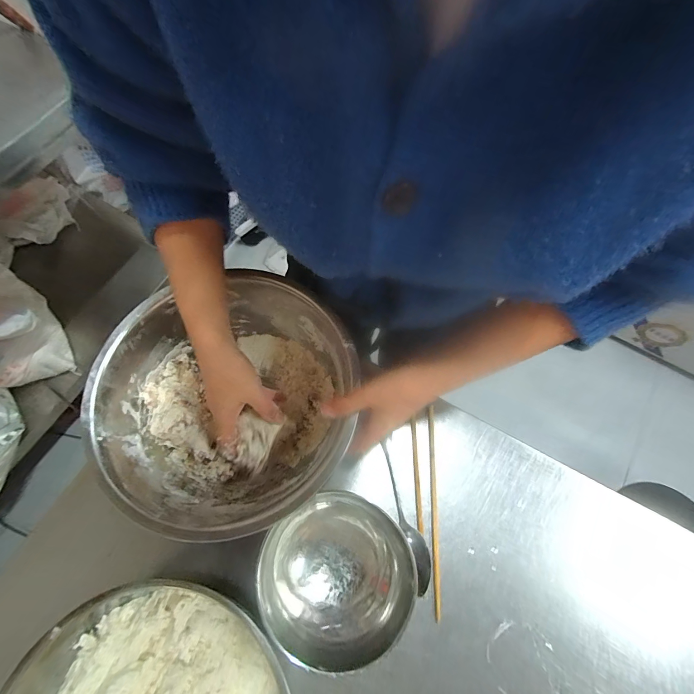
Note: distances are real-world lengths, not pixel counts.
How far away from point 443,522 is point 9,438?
1.20m

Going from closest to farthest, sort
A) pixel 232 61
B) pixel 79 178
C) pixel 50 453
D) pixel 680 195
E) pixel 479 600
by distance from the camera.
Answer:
pixel 680 195 < pixel 232 61 < pixel 479 600 < pixel 50 453 < pixel 79 178

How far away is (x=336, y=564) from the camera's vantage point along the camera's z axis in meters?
0.38

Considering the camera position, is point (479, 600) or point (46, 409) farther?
point (46, 409)

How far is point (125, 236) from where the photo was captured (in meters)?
1.47

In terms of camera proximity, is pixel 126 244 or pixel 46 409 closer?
pixel 46 409

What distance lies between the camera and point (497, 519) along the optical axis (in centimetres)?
40.3

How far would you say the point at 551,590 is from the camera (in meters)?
0.38

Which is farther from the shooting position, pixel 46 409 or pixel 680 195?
pixel 46 409

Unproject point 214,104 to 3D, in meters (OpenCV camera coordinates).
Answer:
(-0.073, -0.133, 0.185)

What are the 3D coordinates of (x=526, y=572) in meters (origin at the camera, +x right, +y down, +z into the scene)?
(0.207, 0.260, 0.386)

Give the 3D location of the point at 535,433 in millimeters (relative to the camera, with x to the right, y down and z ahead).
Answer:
(751, 345, 1336)

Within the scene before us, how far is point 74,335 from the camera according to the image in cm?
108.3

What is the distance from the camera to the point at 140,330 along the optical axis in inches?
14.81

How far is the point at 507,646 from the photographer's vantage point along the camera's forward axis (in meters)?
0.36

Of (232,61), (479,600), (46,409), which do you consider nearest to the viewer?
(232,61)

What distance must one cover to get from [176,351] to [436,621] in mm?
437

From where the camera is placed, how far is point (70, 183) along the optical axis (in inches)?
50.24

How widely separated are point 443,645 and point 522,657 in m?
0.08

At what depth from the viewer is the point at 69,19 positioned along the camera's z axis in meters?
0.20

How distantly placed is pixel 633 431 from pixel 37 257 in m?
2.25

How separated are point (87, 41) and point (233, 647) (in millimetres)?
502

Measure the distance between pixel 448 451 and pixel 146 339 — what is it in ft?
1.28
